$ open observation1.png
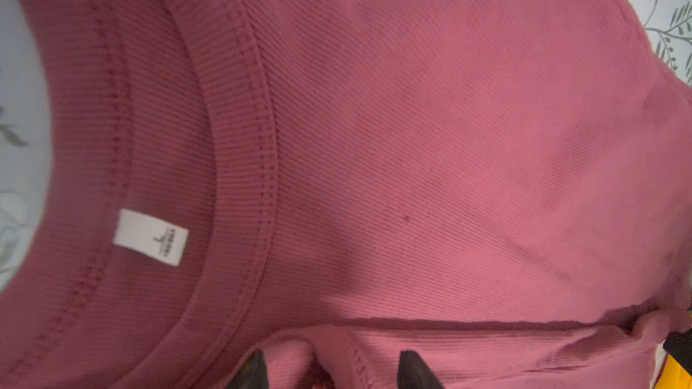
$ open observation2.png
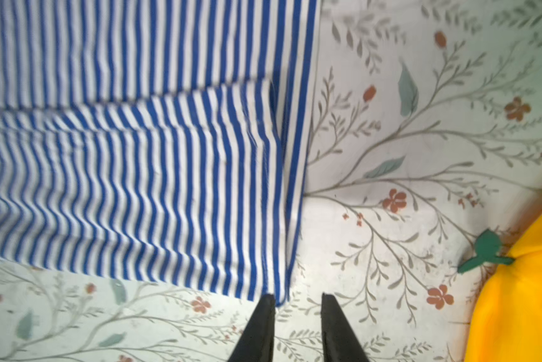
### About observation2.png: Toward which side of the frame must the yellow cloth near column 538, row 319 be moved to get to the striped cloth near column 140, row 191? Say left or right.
left

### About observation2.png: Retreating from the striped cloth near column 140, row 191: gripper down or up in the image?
down

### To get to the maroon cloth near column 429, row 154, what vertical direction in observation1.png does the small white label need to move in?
up

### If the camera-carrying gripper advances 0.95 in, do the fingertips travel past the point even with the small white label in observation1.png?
Yes

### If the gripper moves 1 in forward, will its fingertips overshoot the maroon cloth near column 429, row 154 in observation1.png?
No

